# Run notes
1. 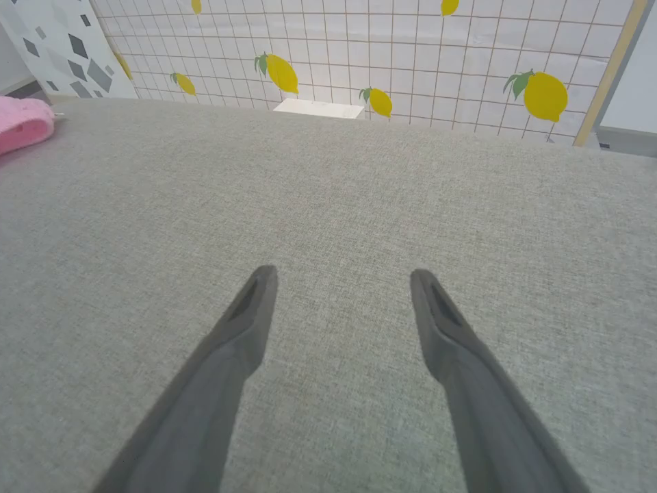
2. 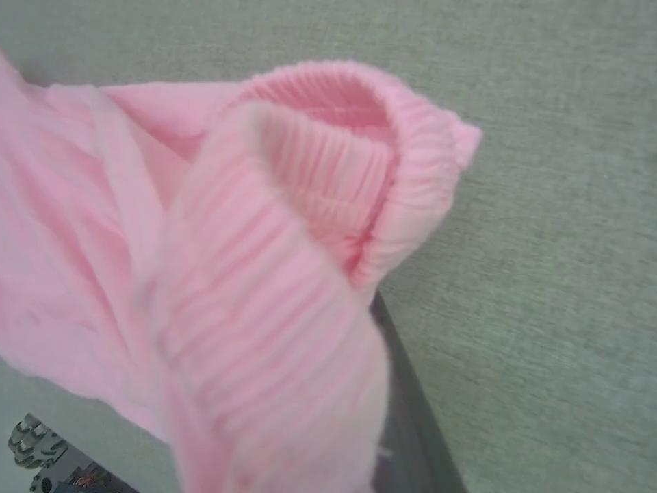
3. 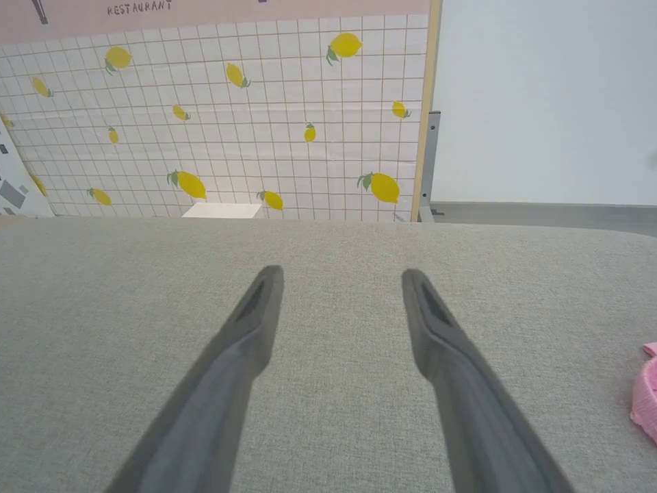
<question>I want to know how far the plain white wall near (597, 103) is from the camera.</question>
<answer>The plain white wall near (597, 103) has a depth from the camera of 0.852 m.</answer>
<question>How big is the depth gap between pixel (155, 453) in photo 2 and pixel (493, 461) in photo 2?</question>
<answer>The range offset of pixel (155, 453) in photo 2 beyond pixel (493, 461) in photo 2 is 0.071 m.</answer>
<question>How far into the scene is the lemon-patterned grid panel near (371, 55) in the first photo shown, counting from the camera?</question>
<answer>The lemon-patterned grid panel near (371, 55) in the first photo shown lies at roughly 0.663 m from the camera.</answer>
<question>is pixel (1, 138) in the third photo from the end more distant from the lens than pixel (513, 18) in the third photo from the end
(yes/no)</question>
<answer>no</answer>
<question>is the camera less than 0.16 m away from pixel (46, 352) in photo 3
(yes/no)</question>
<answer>no</answer>
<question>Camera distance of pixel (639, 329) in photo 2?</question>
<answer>The distance between the camera and pixel (639, 329) in photo 2 comes out to 0.100 m.</answer>
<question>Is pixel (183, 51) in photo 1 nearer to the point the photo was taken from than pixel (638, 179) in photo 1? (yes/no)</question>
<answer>no</answer>
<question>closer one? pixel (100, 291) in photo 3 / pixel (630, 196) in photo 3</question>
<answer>Of the two, pixel (100, 291) in photo 3 and pixel (630, 196) in photo 3, the one nearest the camera is pixel (100, 291) in photo 3.</answer>
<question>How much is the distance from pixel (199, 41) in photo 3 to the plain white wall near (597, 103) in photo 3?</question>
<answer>The actual distance between pixel (199, 41) in photo 3 and the plain white wall near (597, 103) in photo 3 is close to 1.000 m.</answer>
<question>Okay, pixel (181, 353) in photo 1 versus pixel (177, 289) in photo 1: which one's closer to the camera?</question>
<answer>Looking at pixel (181, 353) in photo 1 and pixel (177, 289) in photo 1, what sits nearer the lens is pixel (181, 353) in photo 1.</answer>
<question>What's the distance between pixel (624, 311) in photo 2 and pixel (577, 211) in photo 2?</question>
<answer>distance from pixel (624, 311) in photo 2 to pixel (577, 211) in photo 2 is roughly 0.034 m</answer>
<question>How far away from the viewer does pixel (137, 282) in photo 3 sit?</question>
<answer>Pixel (137, 282) in photo 3 lies at roughly 0.362 m from the camera.</answer>
